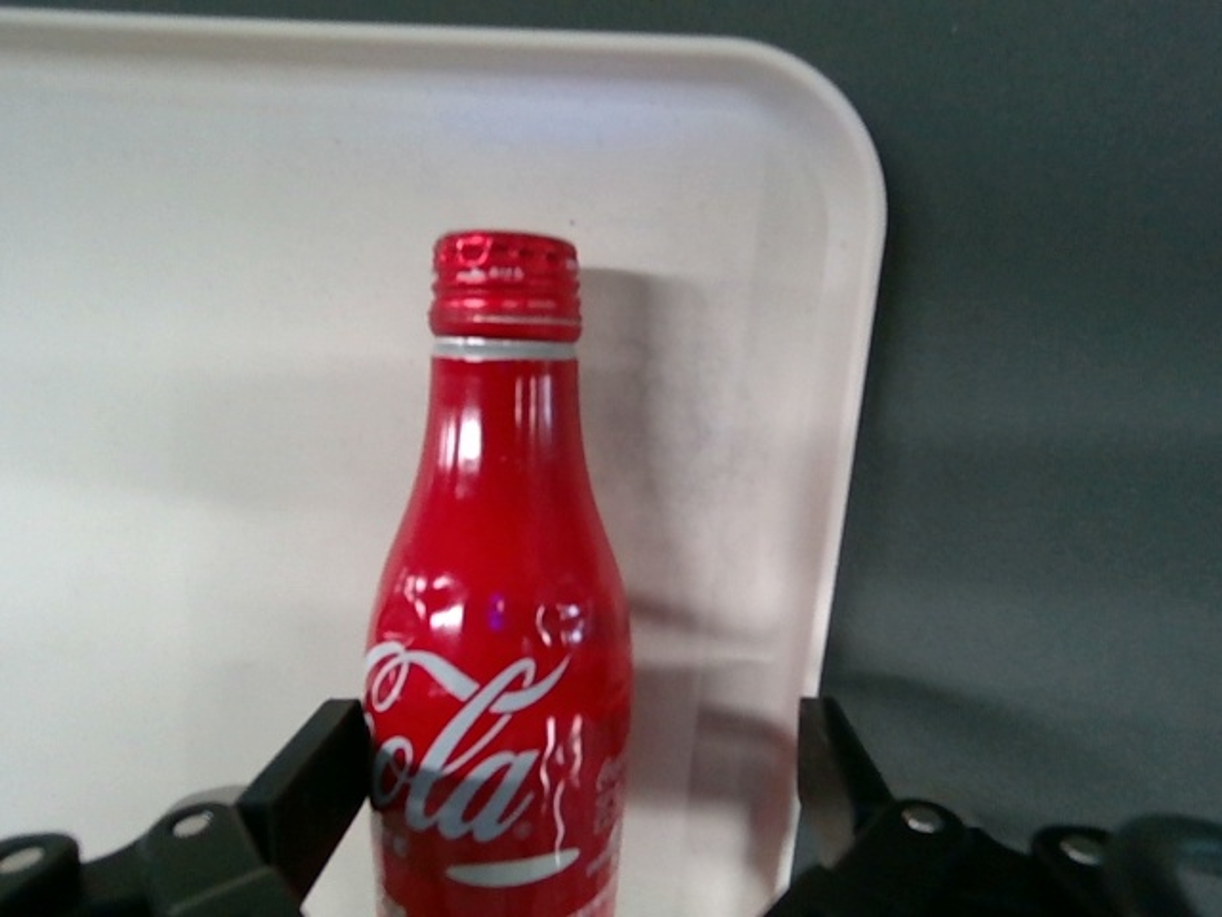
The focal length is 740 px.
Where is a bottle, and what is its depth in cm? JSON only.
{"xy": [501, 633], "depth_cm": 12.5}
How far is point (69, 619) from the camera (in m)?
0.197
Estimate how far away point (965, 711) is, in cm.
16.9
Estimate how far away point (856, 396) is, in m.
0.162
